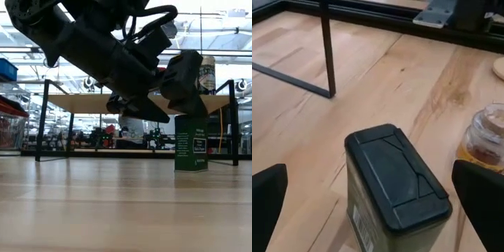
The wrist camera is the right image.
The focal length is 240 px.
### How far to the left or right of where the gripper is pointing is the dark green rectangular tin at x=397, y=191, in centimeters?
Roughly 1.0 centimeters right.

